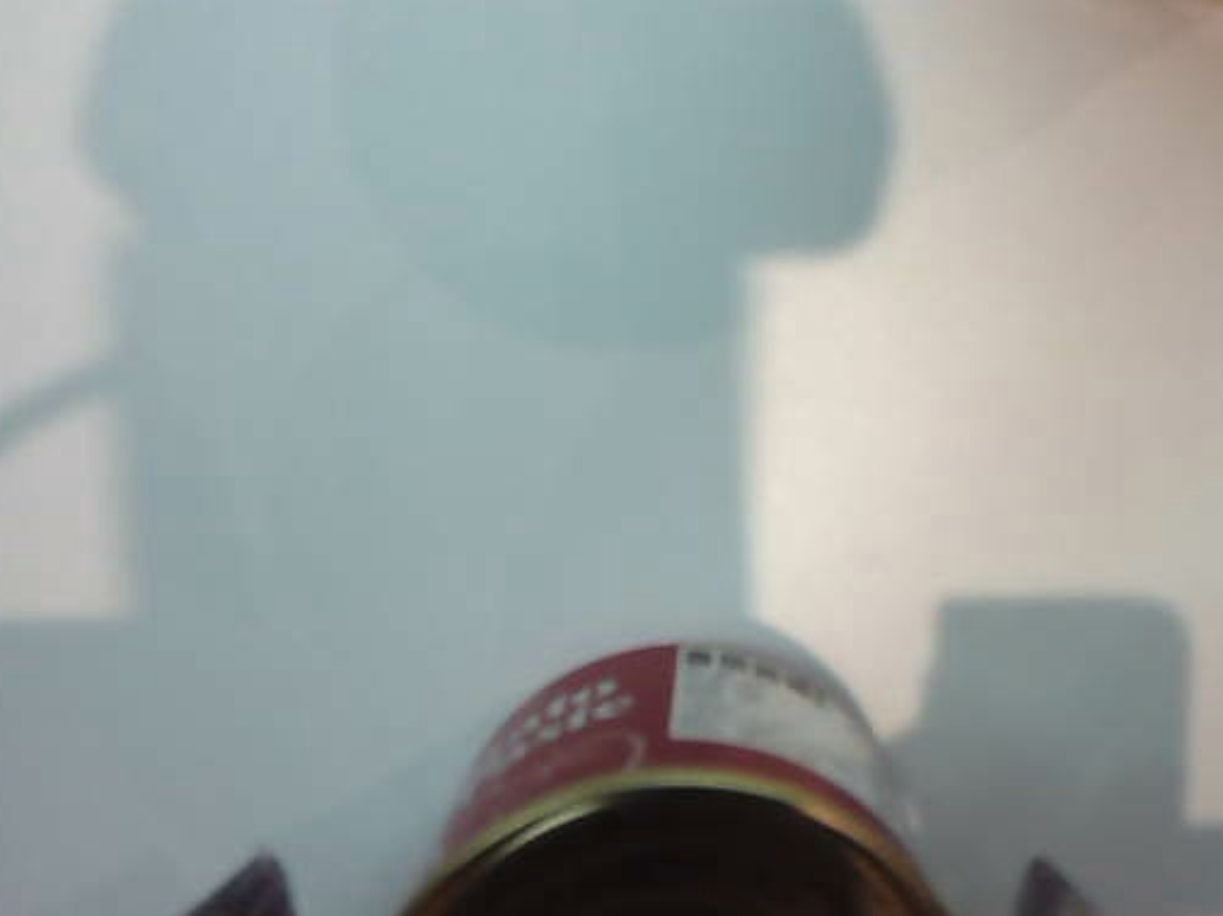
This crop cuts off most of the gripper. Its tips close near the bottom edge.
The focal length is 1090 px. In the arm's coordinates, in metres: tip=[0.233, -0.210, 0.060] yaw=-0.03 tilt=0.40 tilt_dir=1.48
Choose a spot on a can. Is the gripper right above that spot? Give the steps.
Can: pixel (675, 854)
Spot straight below the gripper: (650, 899)
Error right in the image ≈ 0.003 m
Error up in the image ≈ 0.006 m
Image right, in the arm's axes = (cos(yaw), sin(yaw)) = (cos(-0.03), sin(-0.03)) = (1.000, -0.030)
Image up, in the arm's axes = (-sin(yaw), cos(yaw)) = (0.030, 1.000)
Move = error right × image right + error up × image up = 0.003 × (1.000, -0.030) + 0.006 × (0.030, 1.000) = (0.003, 0.006) m
Goal = tip + move = (0.233, -0.210) + (0.003, 0.006) = (0.236, -0.204) m
Length of the move = √(0.003² + 0.006²) = 0.007 m
Lined up (within 0.02 m)? 0.007 < 0.02, so yes
